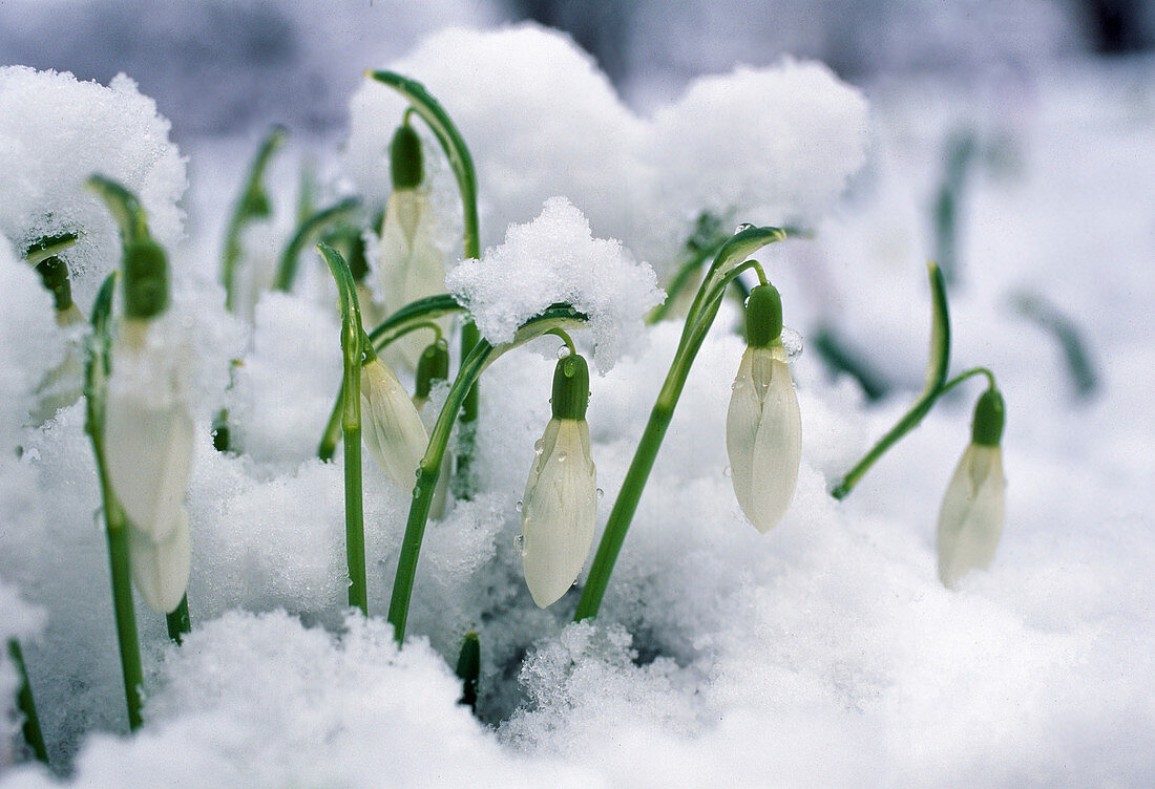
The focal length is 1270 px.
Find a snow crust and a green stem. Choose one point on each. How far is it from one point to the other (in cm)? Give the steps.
Snow crust: at (557, 278), depth ≈ 15.0 cm
Green stem: at (112, 506), depth ≈ 13.1 cm
Gap in the image plane ≈ 5.2 cm
Depth gap = 15.0 − 13.1 = 1.9 cm
Straight-line distance = √(gap in the image plane² + depth gap²) = √(5.2² + 1.9²) = 5.5 cm
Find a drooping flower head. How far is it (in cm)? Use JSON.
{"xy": [561, 490], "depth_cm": 15.5}
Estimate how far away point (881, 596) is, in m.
0.177
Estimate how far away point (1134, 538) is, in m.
0.201
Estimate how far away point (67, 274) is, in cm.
16.0
